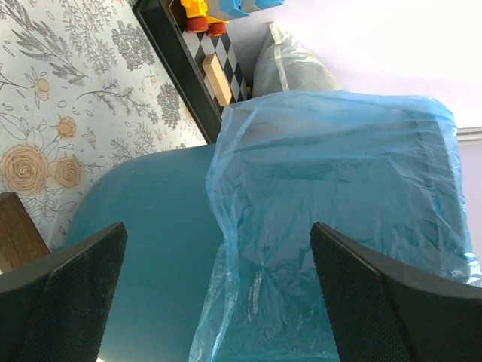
**Question:** If a person nudged the wooden block at pixel <1, 222> into line with the gripper, toward which side of the image would they nudge it?
**Answer:** right

**Question:** For reaching the trash bag at pixel <340, 158>, does the wooden block at pixel <1, 222> go up or down in the picture?
**Answer:** up

**Question:** In the photo, does the trash bag at pixel <340, 158> lie right or left of the wooden block at pixel <1, 222>?
**Answer:** right

